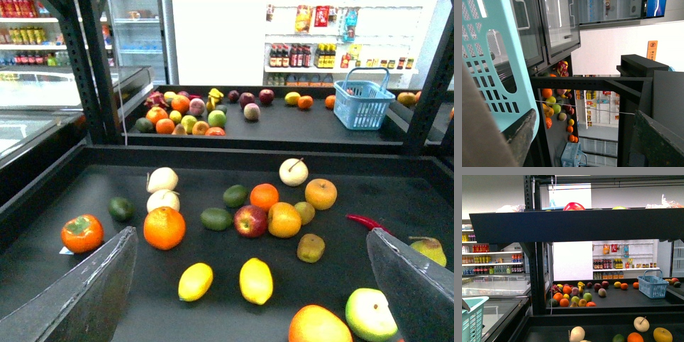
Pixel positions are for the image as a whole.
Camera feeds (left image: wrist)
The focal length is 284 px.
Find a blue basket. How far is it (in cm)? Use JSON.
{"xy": [363, 103], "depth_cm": 123.1}
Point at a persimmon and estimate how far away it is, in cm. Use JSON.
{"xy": [81, 232], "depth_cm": 62.6}
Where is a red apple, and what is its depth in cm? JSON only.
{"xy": [249, 220], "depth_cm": 66.8}
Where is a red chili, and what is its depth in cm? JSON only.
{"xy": [366, 222], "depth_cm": 72.6}
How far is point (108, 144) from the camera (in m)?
1.033
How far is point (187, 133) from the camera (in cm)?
122.2
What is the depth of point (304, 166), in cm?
87.6
